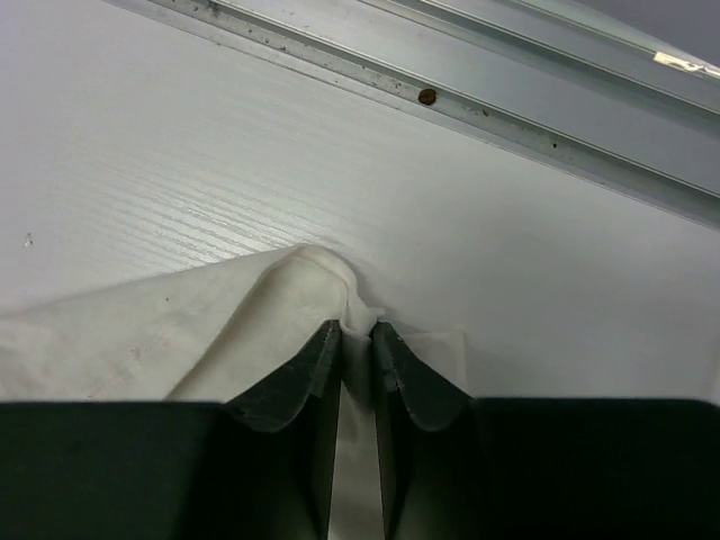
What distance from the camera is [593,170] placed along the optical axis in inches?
6.90

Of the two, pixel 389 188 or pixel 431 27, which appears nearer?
pixel 389 188

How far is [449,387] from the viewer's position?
8.8 centimetres

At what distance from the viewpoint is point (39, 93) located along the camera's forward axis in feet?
0.519

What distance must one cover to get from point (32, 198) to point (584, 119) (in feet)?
0.691

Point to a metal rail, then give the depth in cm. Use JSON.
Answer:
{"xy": [506, 101], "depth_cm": 17.6}

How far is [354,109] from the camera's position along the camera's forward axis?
156 millimetres

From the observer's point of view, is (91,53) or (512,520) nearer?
(512,520)

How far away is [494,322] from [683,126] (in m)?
0.112

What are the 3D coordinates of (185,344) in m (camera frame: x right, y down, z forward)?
(-0.057, 0.026, 0.148)

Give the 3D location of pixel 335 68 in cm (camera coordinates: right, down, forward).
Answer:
(-0.8, -8.0, 17.7)

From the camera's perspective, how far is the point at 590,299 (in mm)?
150

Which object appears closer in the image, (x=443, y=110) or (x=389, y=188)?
(x=389, y=188)

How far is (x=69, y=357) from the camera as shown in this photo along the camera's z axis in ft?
0.483

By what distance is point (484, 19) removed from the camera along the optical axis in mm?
174

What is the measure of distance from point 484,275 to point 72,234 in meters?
0.147

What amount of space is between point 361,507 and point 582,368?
0.089 meters

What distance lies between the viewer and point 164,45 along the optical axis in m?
0.159
